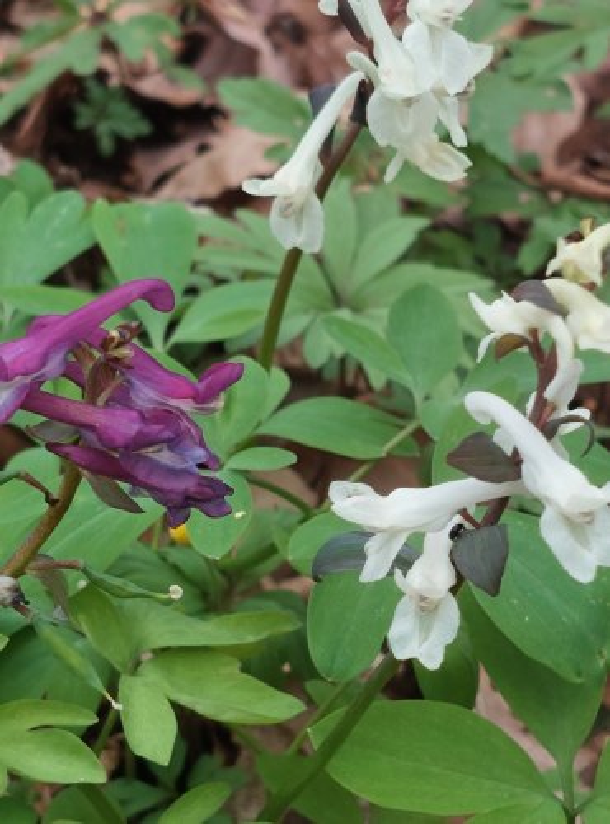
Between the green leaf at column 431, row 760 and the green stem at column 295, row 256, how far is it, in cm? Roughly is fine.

around 9 centimetres

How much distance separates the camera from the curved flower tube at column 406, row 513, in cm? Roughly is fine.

around 21 centimetres

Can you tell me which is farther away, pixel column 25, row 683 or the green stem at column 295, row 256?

the green stem at column 295, row 256

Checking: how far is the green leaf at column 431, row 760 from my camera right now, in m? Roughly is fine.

around 0.24 metres

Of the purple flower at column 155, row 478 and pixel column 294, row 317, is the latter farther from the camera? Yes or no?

yes

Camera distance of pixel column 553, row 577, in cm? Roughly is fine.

around 25 centimetres

